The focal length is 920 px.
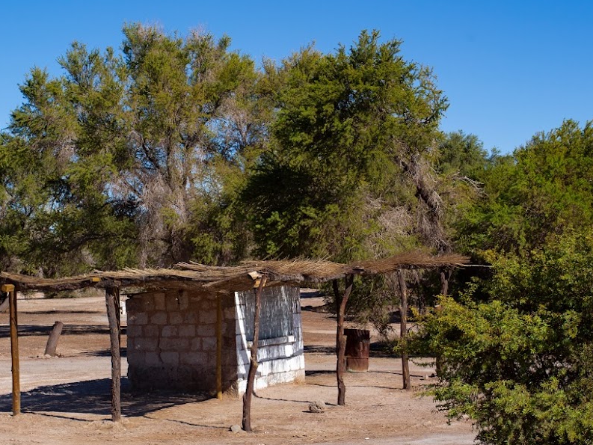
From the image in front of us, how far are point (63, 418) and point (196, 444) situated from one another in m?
3.80

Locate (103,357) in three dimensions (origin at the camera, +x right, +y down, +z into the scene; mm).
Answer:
(-6137, 4310, 28725)

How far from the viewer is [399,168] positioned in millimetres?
27813

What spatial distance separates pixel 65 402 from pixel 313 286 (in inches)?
254

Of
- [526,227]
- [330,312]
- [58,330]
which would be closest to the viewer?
[526,227]

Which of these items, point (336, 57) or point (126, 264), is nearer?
point (336, 57)

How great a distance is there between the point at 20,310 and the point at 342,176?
32.7m

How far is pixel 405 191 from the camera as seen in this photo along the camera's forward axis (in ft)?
90.9

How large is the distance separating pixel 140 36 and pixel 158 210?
790 centimetres

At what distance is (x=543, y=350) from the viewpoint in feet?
24.1

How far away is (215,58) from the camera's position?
37.1 metres

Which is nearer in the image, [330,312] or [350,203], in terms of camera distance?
[350,203]

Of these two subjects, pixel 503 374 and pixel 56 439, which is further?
pixel 56 439

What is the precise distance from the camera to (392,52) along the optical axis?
2688 cm

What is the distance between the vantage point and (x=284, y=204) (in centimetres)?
2727

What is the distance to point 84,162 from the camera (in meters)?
34.7

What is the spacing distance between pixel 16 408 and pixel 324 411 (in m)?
5.70

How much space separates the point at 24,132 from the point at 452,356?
32372 mm

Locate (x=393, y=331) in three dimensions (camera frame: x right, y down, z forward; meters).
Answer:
(3.65, 4.15, 35.27)

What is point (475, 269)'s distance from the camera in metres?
25.7

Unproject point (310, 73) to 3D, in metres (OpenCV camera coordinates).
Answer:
(0.41, -4.61, 28.86)

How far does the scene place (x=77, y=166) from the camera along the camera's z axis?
3446cm

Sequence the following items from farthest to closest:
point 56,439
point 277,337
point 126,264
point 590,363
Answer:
point 126,264
point 277,337
point 56,439
point 590,363
